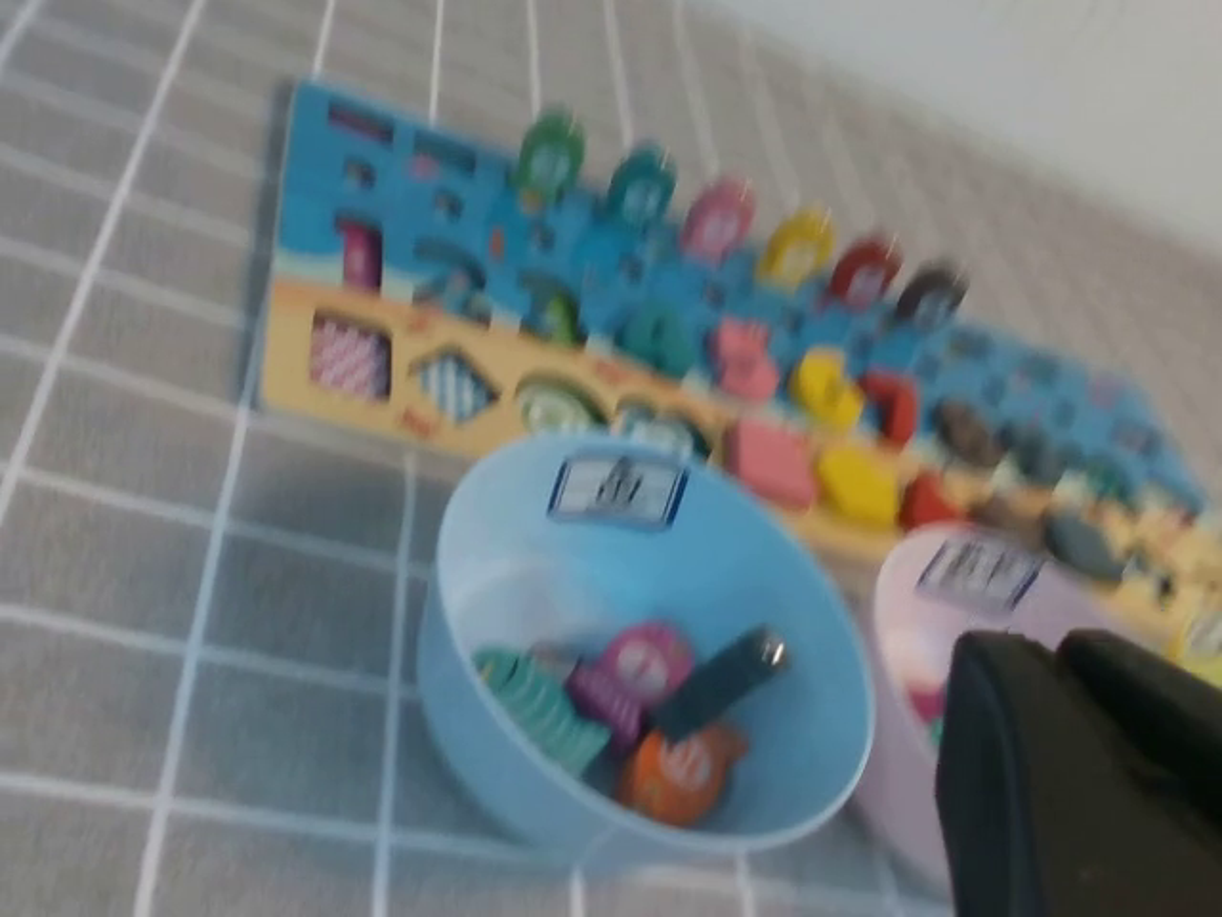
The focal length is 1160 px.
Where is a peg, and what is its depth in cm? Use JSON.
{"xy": [718, 218], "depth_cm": 47.4}
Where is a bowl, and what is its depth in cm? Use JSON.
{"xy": [548, 562], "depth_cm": 32.6}
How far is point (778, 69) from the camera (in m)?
0.682
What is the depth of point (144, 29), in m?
0.413
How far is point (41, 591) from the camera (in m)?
0.256
